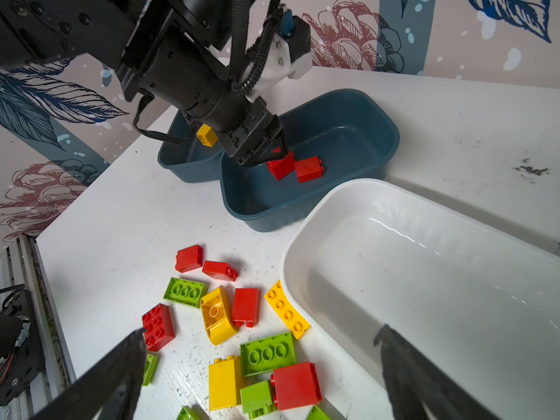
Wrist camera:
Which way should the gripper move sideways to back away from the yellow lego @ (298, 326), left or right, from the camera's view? left
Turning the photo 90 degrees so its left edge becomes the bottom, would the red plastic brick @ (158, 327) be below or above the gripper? below
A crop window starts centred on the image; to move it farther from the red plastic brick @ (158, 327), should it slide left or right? right
